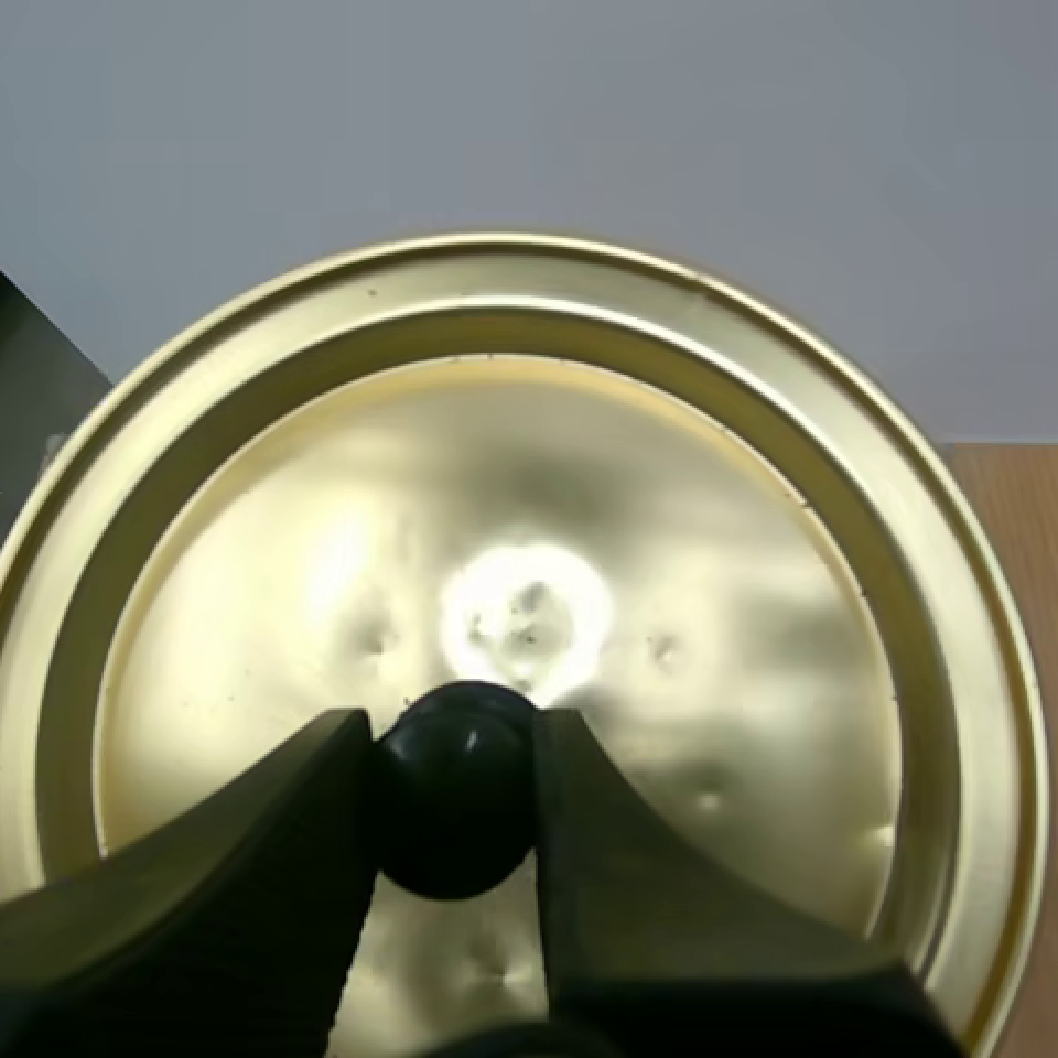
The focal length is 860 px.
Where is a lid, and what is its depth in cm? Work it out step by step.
Location: (554, 468)
Edge pixels: (12, 537), (1035, 683)
Span in the image = √((1035 - 12)² + (683 - 537)²) = 1033 px
Physical span ≈ 17.7 cm
Depth = focal length · physical span / span in the image = 860 · 17.7 / 1033 = 14.7 cm
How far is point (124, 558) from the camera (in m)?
0.159
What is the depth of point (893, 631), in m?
0.151
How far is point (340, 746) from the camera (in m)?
0.109
